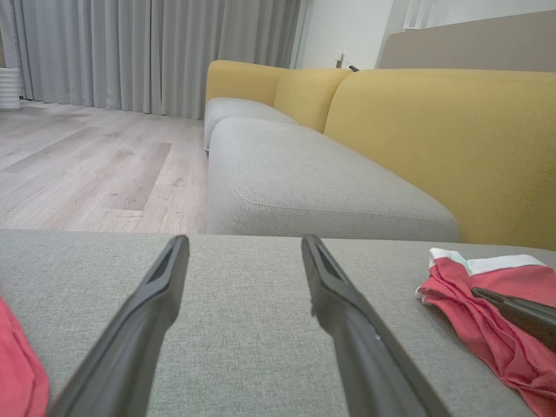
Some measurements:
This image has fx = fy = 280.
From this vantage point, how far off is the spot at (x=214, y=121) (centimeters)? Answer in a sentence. The camera sees the spot at (x=214, y=121) at a depth of 166cm.
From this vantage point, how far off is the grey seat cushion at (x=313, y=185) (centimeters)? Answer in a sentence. The camera sees the grey seat cushion at (x=313, y=185) at a depth of 64cm.
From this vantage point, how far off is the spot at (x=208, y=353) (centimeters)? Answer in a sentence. The camera sees the spot at (x=208, y=353) at a depth of 18cm.
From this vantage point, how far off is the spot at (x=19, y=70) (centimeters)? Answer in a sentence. The camera sees the spot at (x=19, y=70) at a depth of 264cm.
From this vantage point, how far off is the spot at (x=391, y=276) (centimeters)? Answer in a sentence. The camera sees the spot at (x=391, y=276) at a depth of 31cm.
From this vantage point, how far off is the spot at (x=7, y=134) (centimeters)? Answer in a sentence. The camera sees the spot at (x=7, y=134) at a depth of 164cm.
